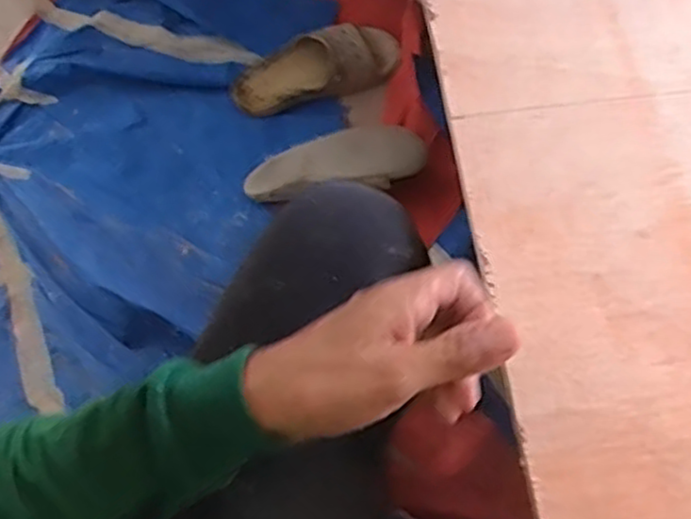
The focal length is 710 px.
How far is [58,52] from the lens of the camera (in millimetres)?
1151

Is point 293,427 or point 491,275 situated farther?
point 491,275

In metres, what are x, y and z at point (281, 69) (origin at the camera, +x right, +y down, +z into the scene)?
(-0.101, -0.298, 1.108)

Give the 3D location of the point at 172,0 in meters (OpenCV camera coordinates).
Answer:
(-0.296, -0.444, 1.210)

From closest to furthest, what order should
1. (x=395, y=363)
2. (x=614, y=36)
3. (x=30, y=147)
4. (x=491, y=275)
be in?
(x=395, y=363) → (x=491, y=275) → (x=614, y=36) → (x=30, y=147)

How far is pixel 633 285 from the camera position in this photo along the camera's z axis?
0.46m

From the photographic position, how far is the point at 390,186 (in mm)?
959

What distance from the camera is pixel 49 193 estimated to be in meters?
1.06

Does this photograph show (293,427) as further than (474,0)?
No

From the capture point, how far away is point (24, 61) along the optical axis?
3.765ft

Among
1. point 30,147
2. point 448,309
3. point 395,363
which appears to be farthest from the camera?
point 30,147

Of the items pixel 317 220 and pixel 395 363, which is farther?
pixel 317 220

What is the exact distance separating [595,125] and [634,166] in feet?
0.14

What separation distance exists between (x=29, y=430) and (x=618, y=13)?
0.51 meters

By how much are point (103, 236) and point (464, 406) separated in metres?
0.75

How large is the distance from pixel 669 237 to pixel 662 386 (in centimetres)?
10.6

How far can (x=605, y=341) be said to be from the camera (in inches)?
17.59

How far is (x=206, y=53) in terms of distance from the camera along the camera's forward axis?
1.18 metres

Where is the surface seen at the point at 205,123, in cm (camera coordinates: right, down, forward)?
(-22.0, -21.3, 110.6)

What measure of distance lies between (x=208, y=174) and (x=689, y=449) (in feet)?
2.66

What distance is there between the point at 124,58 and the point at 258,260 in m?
0.80

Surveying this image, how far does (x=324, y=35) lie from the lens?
1.09 meters

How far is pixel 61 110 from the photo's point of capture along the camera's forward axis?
114.0 cm
